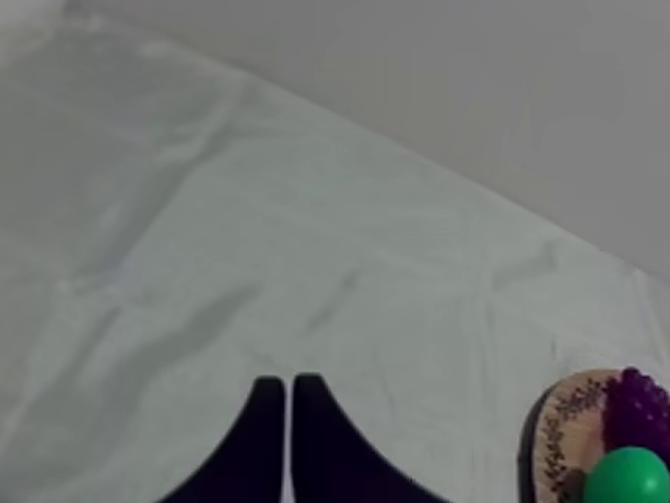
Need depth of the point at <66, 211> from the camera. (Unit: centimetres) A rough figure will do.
40 centimetres, roughly.
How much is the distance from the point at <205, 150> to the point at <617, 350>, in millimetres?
About 446 millimetres apart.
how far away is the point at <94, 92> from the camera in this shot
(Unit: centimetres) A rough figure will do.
Roughly 53 centimetres from the viewpoint.
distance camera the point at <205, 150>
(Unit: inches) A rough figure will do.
The camera is 21 inches from the point at <205, 150>.
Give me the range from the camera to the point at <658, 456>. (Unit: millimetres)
Depth: 378 millimetres.
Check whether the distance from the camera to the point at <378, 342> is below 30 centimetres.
No
